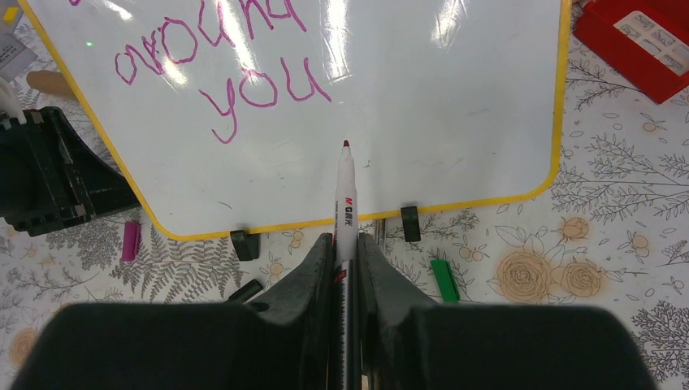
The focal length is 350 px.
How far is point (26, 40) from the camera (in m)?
0.513
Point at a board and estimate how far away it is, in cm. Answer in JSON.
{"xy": [228, 87], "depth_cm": 25.3}
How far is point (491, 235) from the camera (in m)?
0.293
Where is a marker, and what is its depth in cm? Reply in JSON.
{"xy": [345, 347], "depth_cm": 9.8}
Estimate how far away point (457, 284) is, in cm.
28.9
